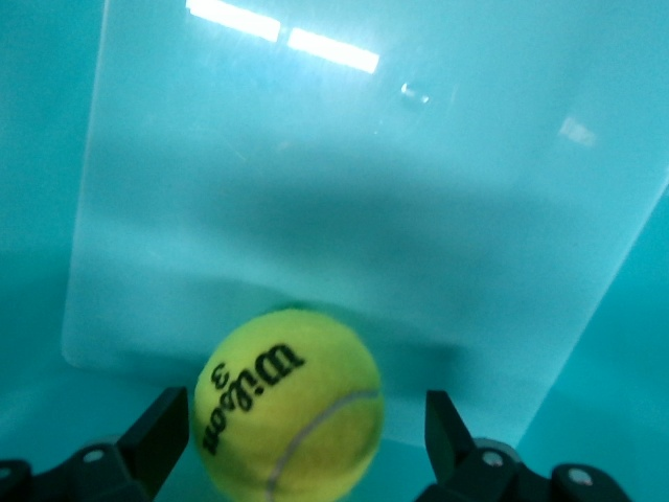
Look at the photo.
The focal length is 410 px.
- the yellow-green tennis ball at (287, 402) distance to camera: 12.6 centimetres
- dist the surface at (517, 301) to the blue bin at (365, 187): 8.5 centimetres
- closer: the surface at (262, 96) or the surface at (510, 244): the surface at (262, 96)
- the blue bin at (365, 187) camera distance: 15.8 centimetres
